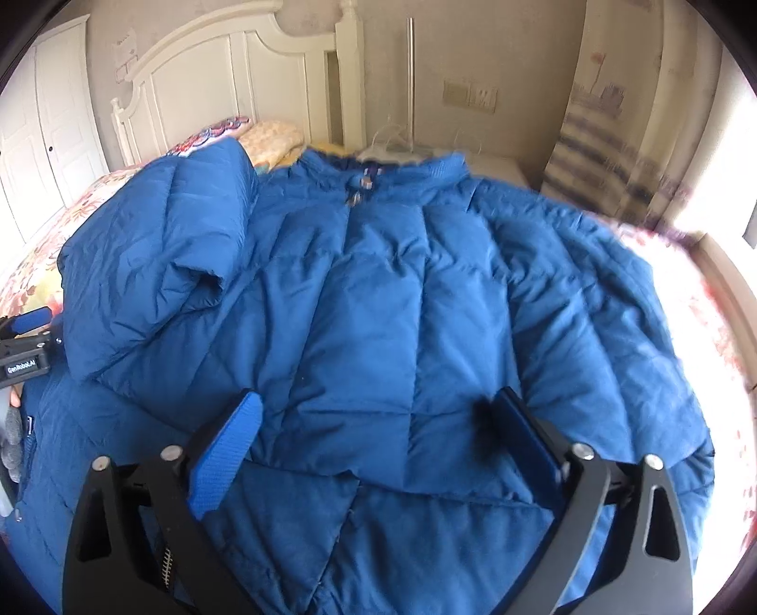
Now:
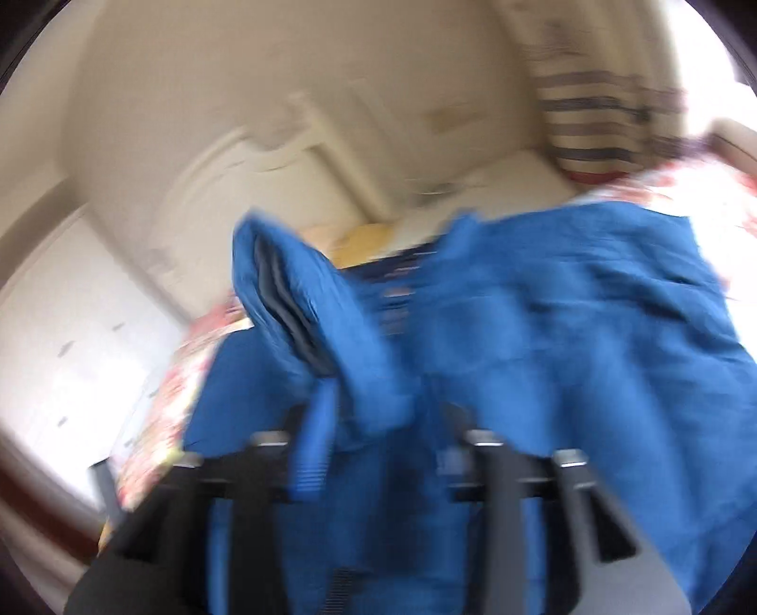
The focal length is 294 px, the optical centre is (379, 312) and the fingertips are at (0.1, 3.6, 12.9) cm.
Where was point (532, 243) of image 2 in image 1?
[516, 205]
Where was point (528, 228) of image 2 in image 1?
[513, 194]
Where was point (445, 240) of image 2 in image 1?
[433, 163]
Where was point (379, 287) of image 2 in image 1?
[344, 174]
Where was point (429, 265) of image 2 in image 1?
[410, 174]
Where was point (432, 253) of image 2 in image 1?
[417, 166]
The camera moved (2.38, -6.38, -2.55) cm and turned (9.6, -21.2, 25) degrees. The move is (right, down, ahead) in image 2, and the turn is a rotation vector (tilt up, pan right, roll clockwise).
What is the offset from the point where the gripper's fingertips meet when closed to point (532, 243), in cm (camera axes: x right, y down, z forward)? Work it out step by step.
Same point in image 1: (516, 205)
Lens distortion: too large to triangulate
Estimated depth ≈ 21.6 cm
Right of the camera ≈ 12.8 cm
Down from the camera ≈ -5.7 cm
From the fingertips = (right, down, depth) - fingertips = (12.8, -5.7, 21.6) - (0.1, 3.6, 12.9) = (12.7, -9.3, 8.7) cm
Would closing now pinch that exact spot? no
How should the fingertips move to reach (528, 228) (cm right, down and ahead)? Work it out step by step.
Same point in image 1: (513, 194)
Lens distortion: too large to triangulate
Estimated depth ≈ 23.2 cm
Right of the camera ≈ 13.4 cm
Down from the camera ≈ -7.5 cm
From the fingertips = (right, down, depth) - fingertips = (13.4, -7.5, 23.2) - (0.1, 3.6, 12.9) = (13.3, -11.1, 10.3) cm
Would closing now pinch that exact spot? no
